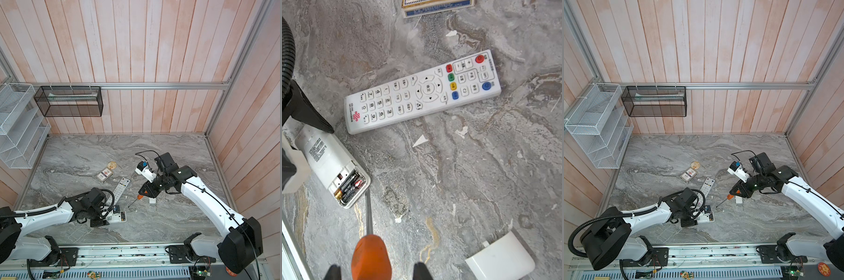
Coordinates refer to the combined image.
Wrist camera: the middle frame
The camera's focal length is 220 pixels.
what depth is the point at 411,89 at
26.8 cm or so.
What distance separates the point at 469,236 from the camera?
Close to 24.6 cm.
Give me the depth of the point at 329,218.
Depth: 27.4 cm.
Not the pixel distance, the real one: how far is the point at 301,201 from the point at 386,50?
My estimate is 23.8 cm.
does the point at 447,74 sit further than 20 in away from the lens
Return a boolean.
false
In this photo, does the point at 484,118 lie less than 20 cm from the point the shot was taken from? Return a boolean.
false
